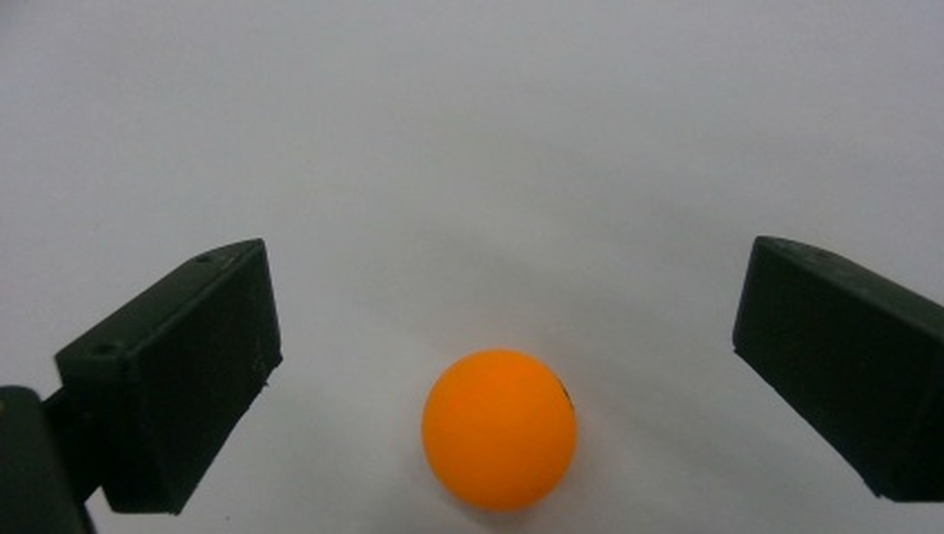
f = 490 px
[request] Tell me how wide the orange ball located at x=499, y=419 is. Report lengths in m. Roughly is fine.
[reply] About 0.04 m.
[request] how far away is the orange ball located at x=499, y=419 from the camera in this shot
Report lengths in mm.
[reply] It's about 116 mm away.
